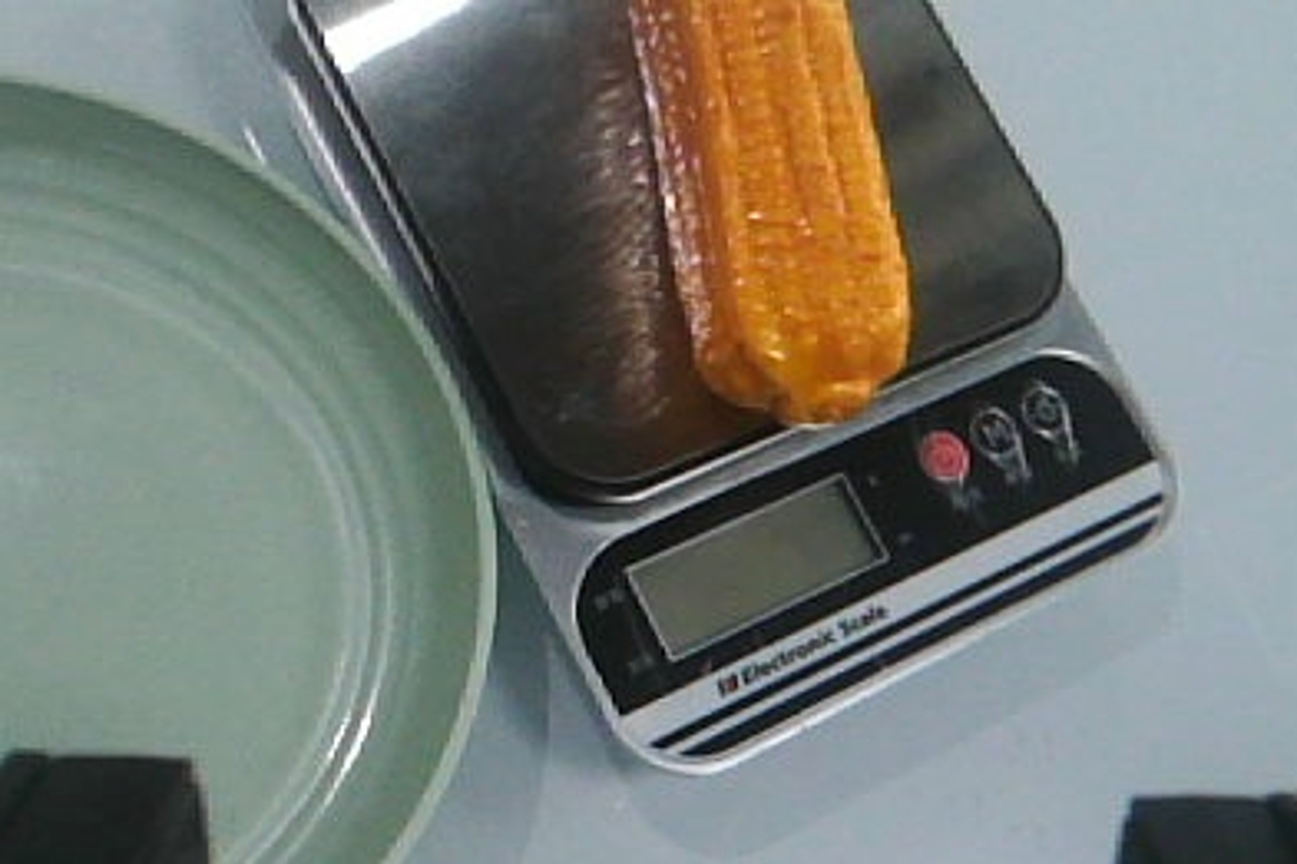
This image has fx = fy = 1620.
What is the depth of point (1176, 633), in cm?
38.3
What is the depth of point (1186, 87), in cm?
44.0
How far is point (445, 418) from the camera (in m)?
0.319
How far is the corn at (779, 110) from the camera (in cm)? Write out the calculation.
Real size ≈ 4.2 cm
Opposite edges: (652, 136), (863, 94)
Apparent size = √((863 - 652)² + (136 - 94)²) = 215 px
Distance = focal length × real size / apparent size = 1620 × 4.2 / 215 = 31.6 cm
